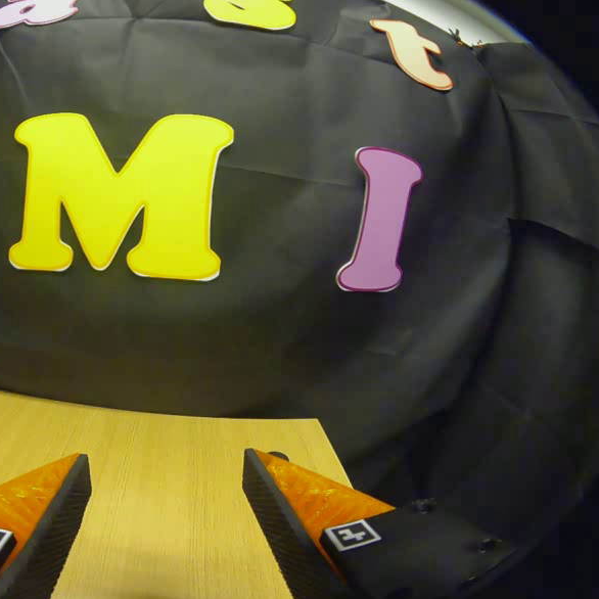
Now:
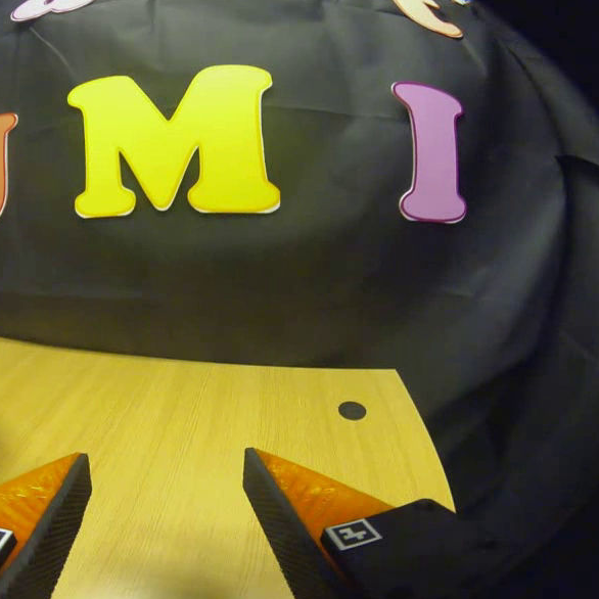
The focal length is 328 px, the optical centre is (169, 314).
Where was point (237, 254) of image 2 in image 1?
[170, 315]
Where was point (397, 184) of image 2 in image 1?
[338, 255]
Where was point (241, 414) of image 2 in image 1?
[171, 458]
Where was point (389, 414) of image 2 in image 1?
[311, 459]
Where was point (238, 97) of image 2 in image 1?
[194, 154]
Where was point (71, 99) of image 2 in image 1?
[18, 134]
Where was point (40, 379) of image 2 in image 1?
out of view
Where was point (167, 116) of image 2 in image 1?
[116, 167]
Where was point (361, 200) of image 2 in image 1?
[299, 271]
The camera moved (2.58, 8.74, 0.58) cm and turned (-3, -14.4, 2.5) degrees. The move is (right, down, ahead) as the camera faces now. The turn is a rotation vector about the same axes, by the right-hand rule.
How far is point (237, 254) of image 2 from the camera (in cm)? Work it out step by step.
Match in image 1: (170, 315)
Lens distortion: too large to triangulate
Estimated depth ≈ 55.0 cm
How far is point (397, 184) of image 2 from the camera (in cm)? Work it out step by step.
Match in image 1: (338, 255)
Lens distortion: too large to triangulate
Estimated depth ≈ 40.8 cm
